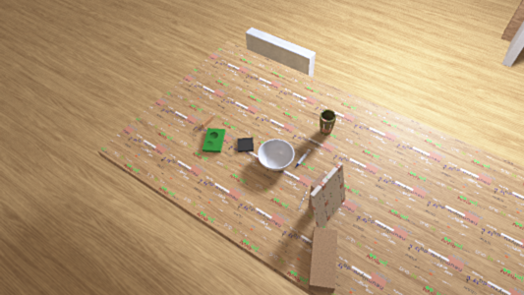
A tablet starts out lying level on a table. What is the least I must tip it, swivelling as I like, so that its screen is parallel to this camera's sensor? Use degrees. 36°
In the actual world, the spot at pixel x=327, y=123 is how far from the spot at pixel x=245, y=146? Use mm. 283mm
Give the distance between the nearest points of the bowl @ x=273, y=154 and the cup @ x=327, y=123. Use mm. 129mm
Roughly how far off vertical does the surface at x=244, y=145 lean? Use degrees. 89°
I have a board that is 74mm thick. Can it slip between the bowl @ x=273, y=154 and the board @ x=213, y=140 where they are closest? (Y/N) Y
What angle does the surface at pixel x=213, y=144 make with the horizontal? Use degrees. 3°
